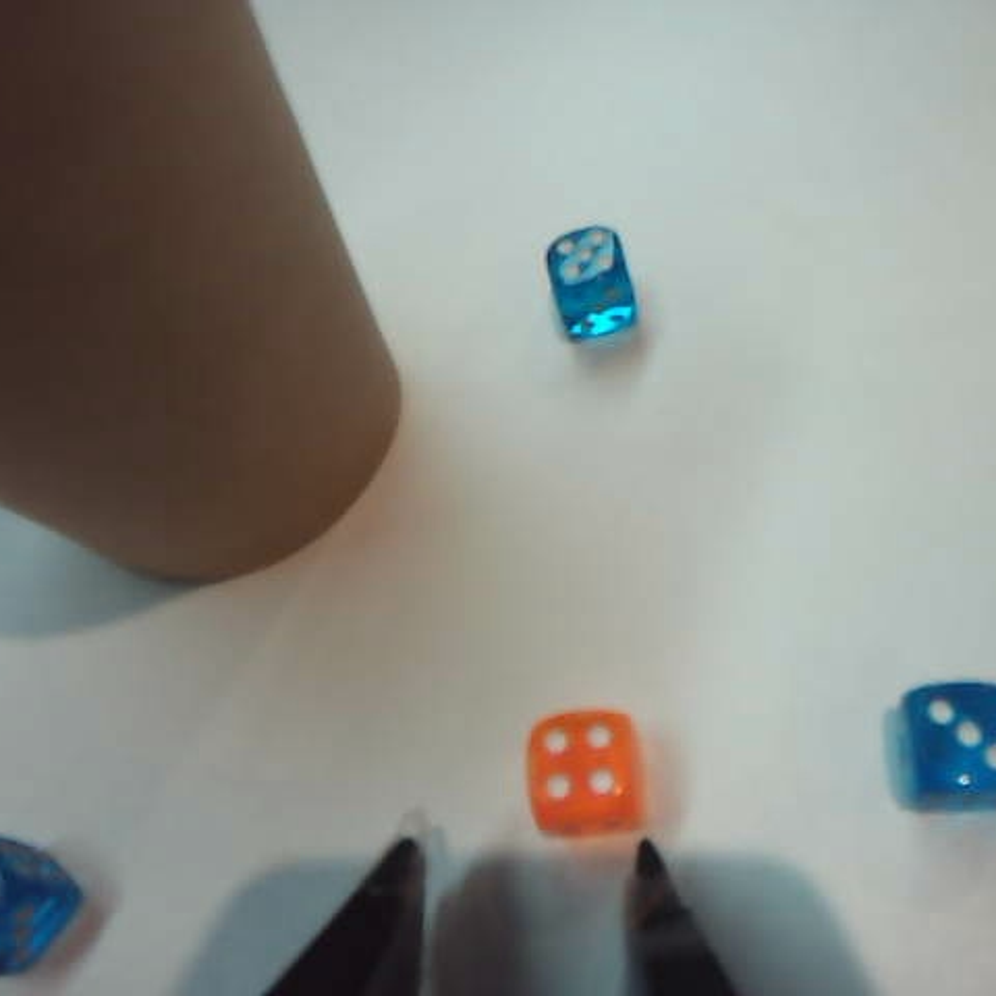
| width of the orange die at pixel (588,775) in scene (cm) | 1.2 |
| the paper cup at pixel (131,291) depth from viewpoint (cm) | 8.8 |
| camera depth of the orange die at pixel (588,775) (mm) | 102 |
